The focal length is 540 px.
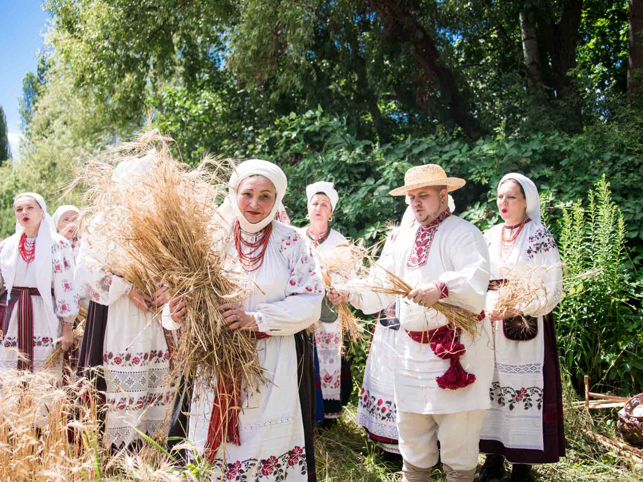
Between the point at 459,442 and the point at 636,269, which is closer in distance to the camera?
the point at 459,442

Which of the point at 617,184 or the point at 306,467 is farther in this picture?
the point at 617,184

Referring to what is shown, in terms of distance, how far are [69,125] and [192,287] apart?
1320 cm

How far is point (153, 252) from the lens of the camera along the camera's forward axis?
2536 millimetres

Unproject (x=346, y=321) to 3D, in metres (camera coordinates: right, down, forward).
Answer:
(0.18, 0.59, 3.91)

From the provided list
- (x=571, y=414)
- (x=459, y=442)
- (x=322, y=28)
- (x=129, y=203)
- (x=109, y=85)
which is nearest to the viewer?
(x=129, y=203)

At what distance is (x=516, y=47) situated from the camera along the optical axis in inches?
309

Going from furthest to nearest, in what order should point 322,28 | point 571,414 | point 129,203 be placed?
point 322,28 > point 571,414 > point 129,203

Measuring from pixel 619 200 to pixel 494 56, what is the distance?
353cm

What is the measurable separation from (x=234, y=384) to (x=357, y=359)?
3040 mm

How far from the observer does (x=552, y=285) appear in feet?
11.6

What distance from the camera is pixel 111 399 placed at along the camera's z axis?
3558 mm

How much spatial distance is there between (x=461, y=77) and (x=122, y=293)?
5531 millimetres

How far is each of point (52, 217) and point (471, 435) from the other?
4.26 meters

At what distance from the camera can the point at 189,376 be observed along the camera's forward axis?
2566mm

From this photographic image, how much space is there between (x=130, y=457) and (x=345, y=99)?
20.1 feet

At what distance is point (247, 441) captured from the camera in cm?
249

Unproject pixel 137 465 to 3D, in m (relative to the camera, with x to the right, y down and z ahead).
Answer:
(-0.85, 1.04, 2.45)

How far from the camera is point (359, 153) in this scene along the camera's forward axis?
616cm

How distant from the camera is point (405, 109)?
7.44 m

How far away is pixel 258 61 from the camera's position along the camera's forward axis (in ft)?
23.5

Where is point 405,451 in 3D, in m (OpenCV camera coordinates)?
(0.49, 1.23, 3.15)
